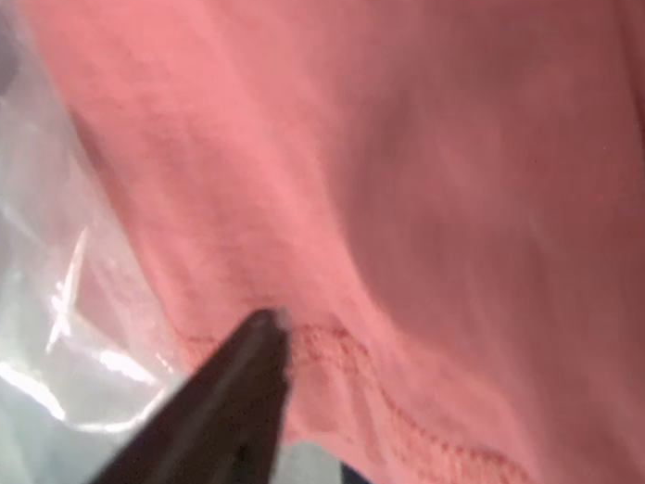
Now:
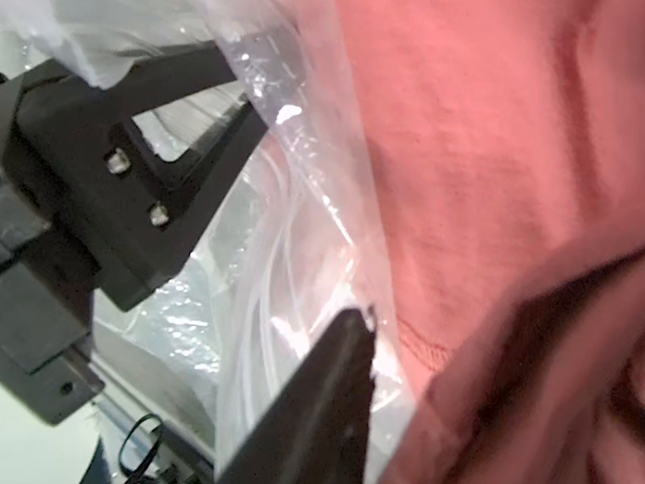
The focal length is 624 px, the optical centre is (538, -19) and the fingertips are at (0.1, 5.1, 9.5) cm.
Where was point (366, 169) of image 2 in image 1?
[78, 149]
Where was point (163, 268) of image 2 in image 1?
out of view
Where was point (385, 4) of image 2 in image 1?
out of view
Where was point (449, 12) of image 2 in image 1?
out of view
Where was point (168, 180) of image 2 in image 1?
out of view
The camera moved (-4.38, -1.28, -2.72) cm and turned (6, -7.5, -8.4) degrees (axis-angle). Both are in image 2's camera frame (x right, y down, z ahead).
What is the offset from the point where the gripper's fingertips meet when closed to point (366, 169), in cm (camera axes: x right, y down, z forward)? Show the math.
Match in image 1: (78, 149)
Lens distortion: small
With the camera's turn undone = (78, 149) rotated by (-6, 7.5, 8.4) degrees = (161, 143)
Disparity in x = 161 - 366 = -205 px
Pixels from centre = 161 - 538 = -377 px
Depth = (focal length * move right - pixels from centre * move ahead) / disparity = (624 * (-4.38) - (-377) * (-2.72)) / (-205) = (-2733.12 - 1025.44) / (-205) = -3758.56 / (-205) = 18.3 cm
Right of the camera ~ -5.0 cm
Down from the camera ~ 5.1 cm
Offset = (right, down, depth) - fingertips = (-5.0, 5.1, 18.3) - (0.1, 5.1, 9.5) = (-5.1, 0.0, 8.8) cm
Between the fingers? no
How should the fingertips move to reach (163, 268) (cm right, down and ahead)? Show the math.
Match in image 1: out of view, so can't triangulate
Estimated depth ~ 18.0 cm
Right of the camera ~ -10.8 cm
Down from the camera ~ 7.7 cm
Offset = (right, down, depth) - fingertips = (-10.8, 7.7, 18.0) - (0.1, 5.1, 9.5) = (-10.9, 2.6, 8.5) cm
Between the fingers? no
